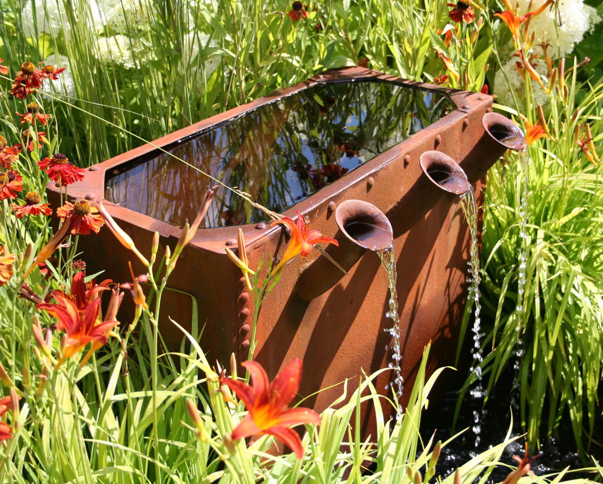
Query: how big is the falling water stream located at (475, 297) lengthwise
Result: about 0.52 m
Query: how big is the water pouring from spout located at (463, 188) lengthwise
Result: about 0.49 m
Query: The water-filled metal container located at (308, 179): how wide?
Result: about 0.57 m
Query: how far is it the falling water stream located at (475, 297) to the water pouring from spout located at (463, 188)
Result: about 0.36 m
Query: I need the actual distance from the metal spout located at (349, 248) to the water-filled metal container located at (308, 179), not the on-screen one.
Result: about 0.31 m
